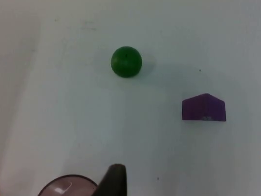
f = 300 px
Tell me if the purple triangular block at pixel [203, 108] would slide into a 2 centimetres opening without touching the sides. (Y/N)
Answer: N
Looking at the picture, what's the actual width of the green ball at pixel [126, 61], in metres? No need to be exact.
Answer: 0.04 metres or so.
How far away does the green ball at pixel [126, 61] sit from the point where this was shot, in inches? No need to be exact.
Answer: That's 16 inches.
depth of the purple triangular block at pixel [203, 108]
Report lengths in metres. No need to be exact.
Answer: The purple triangular block at pixel [203, 108] sits about 0.39 metres away.
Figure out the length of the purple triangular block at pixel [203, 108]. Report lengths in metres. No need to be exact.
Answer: Around 0.06 metres, longest side.
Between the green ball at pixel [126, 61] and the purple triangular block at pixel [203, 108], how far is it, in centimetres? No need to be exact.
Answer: Roughly 12 centimetres in a straight line.
